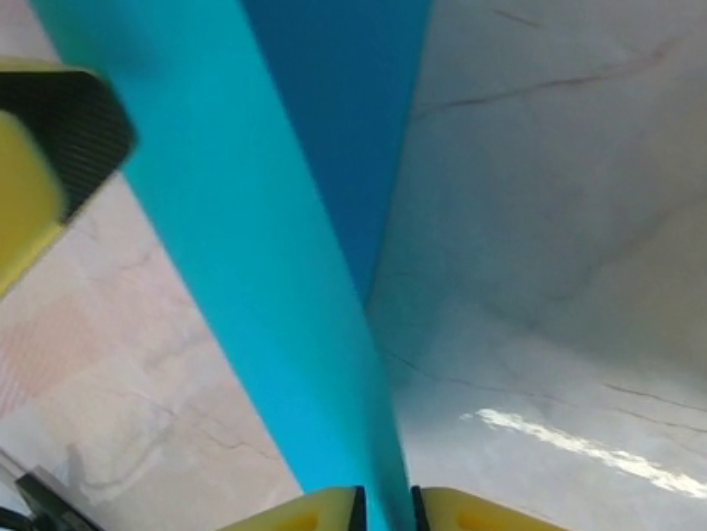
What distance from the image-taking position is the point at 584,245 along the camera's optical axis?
0.094m

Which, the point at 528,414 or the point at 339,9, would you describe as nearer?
the point at 339,9

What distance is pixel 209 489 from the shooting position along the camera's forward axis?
0.247 metres

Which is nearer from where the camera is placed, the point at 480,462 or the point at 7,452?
the point at 480,462

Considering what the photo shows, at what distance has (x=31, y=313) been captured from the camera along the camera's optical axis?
0.949 feet

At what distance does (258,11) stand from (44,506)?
459 mm

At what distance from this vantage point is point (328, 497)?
8.4 cm

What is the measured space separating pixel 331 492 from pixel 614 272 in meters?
0.049

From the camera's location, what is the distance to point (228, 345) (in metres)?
0.176

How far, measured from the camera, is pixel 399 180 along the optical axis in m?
0.112

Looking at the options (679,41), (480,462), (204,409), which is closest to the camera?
(679,41)

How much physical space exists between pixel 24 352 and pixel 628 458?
301 mm

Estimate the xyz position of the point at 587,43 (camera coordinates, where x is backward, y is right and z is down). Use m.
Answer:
(-0.080, 0.029, -0.027)

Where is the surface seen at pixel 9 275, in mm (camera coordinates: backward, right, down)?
(-83, -42, 1)

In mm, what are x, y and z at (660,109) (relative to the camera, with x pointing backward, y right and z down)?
(-78, 37, -19)

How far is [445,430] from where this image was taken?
13.6 centimetres

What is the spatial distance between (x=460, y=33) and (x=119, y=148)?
0.061m

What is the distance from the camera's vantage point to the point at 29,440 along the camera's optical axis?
42.7cm

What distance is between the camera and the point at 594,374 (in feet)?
0.341

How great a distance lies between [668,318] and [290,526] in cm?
5.8

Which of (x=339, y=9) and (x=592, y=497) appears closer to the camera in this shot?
(x=339, y=9)

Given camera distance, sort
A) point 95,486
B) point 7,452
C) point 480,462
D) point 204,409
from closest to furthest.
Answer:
point 480,462
point 204,409
point 95,486
point 7,452
